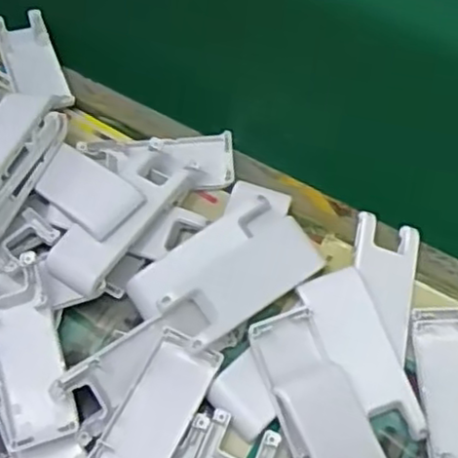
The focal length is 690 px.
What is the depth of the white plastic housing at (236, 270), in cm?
41.1
